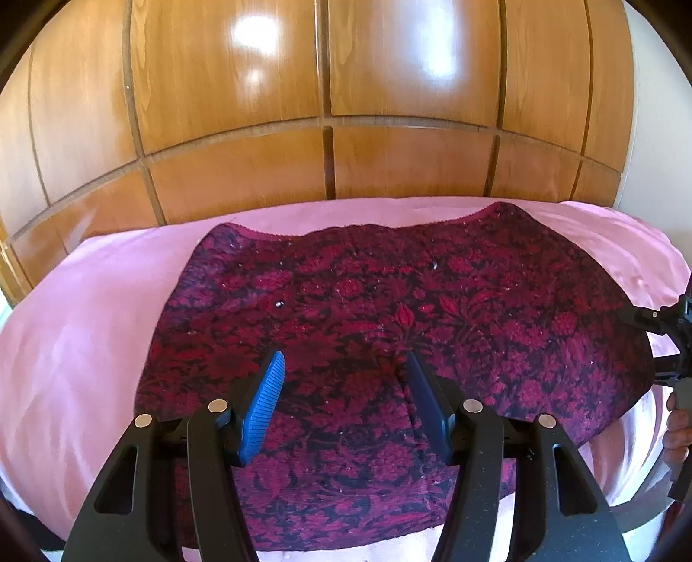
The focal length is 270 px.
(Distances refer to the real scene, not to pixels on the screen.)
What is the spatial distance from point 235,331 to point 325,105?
41.1cm

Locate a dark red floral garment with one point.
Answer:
(389,328)

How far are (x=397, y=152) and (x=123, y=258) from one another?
532 millimetres

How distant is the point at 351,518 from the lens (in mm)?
83

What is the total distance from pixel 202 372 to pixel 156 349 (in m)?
0.042

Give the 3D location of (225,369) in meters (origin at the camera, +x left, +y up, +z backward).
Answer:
(0.064, -0.043, -0.128)

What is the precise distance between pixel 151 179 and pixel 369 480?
579 millimetres

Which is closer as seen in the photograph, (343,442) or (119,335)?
(343,442)

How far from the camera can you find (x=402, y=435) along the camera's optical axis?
0.105 meters

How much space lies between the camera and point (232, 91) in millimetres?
328

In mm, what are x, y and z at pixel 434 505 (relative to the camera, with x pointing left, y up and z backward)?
(-40, -97, -85)

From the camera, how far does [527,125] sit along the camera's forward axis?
42.0cm

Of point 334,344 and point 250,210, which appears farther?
point 250,210

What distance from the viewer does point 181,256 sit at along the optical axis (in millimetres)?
326

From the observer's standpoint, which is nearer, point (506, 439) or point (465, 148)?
point (506, 439)

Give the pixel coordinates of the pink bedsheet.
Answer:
[87, 328]

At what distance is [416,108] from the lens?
0.397 metres

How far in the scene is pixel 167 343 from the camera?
0.453ft

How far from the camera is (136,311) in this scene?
0.780 feet
